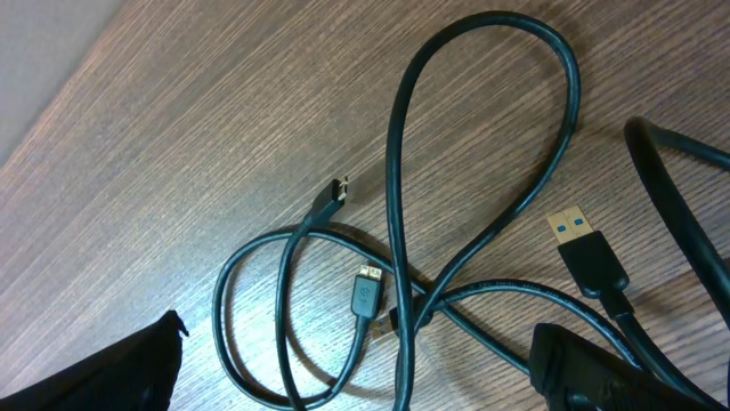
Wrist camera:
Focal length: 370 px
Input: What's the length of the vector from the spot at (218,275) to the spot at (268,378) in centimeters?
Output: Measured point to point, the spot at (218,275) and the spot at (268,378) are 7.2 cm apart.
Input: Depth ordering question: the spot at (98,365) in front of the spot at (348,160) relative to the camera? Answer yes or no.
Output: Yes.
Input: The spot at (655,153) and the spot at (268,378): which is further from the camera?
Output: For the spot at (655,153) versus the spot at (268,378), the deeper object is the spot at (268,378).
Input: Is the spot at (138,203) less than 60 cm from the camera? Answer yes or no.
Output: Yes.
Input: Check if the spot at (621,22) is closer to camera than the spot at (218,275). Answer yes or no.
Output: Yes.
Input: Please determine how far apart the spot at (621,22) and the spot at (138,203) are. (in centimeters)
Output: The 3D distance between the spot at (621,22) and the spot at (138,203) comes to 31.0 cm.
Input: Estimate the real-world distance between the spot at (655,153) and the spot at (348,160). (in centimeters)
Output: The estimated distance from the spot at (348,160) to the spot at (655,153) is 14.0 cm.
